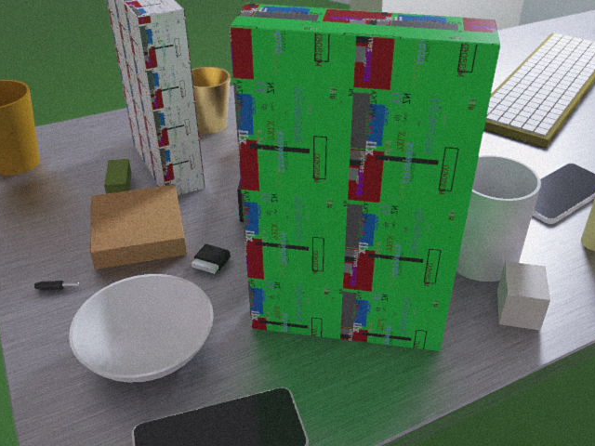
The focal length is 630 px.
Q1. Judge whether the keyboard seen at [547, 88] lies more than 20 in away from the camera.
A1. yes

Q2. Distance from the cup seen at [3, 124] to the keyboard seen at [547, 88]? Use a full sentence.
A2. The cup seen at [3, 124] lies at a distance from the keyboard seen at [547, 88] of about 33.0 in.

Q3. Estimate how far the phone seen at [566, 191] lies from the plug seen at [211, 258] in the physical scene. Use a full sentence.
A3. The segment joining the plug seen at [211, 258] and the phone seen at [566, 191] has a length of 18.8 in.

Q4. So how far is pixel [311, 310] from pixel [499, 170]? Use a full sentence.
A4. distance from pixel [311, 310] to pixel [499, 170] is roughly 10.9 in

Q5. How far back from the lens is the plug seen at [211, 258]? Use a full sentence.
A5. Measured from the camera, the plug seen at [211, 258] is 28.5 in away.

